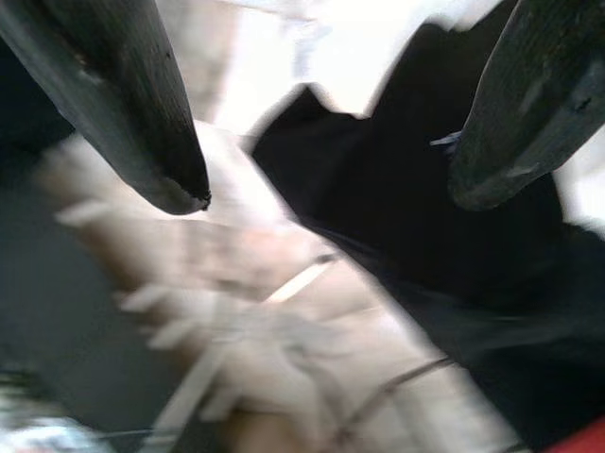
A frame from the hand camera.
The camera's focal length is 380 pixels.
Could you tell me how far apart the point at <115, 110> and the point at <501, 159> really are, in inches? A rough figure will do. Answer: 3in
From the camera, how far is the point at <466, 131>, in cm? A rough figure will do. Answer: 9cm
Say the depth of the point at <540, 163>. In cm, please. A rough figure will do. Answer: 8cm
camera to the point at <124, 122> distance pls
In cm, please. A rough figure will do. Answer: 6cm
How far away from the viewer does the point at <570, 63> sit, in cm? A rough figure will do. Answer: 6cm
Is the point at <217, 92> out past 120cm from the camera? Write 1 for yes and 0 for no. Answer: 0
